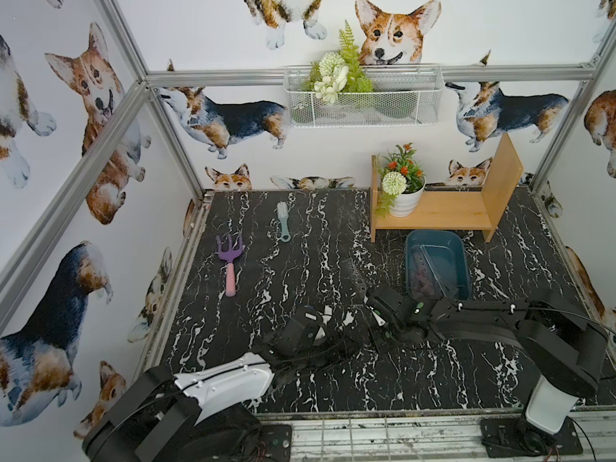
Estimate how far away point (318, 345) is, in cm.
75.8
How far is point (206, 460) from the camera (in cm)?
73.3
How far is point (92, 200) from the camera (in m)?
0.754
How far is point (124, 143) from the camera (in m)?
0.866
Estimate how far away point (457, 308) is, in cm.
61.1
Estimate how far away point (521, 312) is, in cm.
51.2
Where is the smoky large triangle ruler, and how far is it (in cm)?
(428, 282), 99.8 cm
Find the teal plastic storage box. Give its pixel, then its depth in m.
(437, 261), 1.056 m
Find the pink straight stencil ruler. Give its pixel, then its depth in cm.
(425, 283), 99.8 cm
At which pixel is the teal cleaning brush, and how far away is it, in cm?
(282, 205), 118.1 cm
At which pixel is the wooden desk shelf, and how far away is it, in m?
(485, 209), 1.091 m
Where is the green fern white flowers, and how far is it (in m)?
(335, 73), 0.805 m
